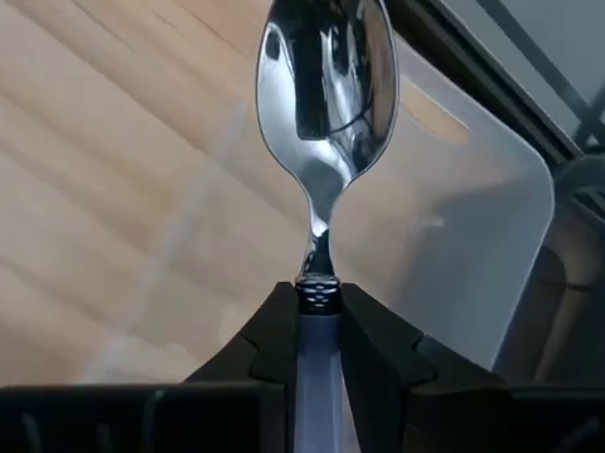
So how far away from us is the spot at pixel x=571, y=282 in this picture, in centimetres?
30.0
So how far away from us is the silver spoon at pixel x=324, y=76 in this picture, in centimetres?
9.9
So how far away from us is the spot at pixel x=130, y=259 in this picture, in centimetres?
19.4
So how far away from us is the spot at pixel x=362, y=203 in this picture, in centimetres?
23.9
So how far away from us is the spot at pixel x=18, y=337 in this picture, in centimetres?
17.6
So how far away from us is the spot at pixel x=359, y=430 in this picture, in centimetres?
8.5
